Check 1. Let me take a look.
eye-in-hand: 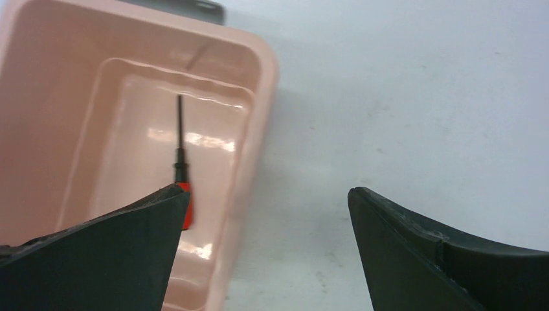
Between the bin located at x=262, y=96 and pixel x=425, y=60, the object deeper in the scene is pixel x=425, y=60.
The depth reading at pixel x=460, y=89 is 373 millimetres.
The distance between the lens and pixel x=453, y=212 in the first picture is 367 millimetres.
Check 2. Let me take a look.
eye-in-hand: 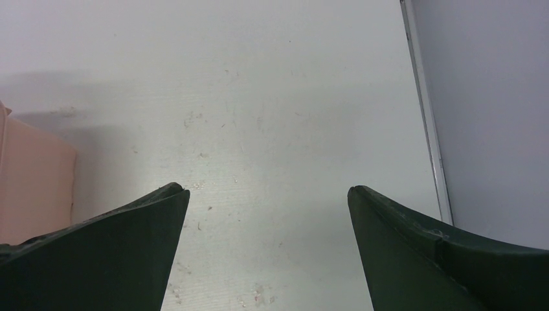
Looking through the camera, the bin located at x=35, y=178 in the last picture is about 305 millimetres away.
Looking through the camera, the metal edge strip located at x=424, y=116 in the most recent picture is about 411 millimetres away.
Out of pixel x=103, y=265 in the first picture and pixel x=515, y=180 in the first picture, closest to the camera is pixel x=103, y=265 in the first picture.
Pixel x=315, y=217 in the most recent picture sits 379 millimetres from the camera.
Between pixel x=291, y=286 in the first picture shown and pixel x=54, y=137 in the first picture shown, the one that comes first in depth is pixel x=54, y=137 in the first picture shown.
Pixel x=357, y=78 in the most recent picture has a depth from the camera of 413 millimetres.
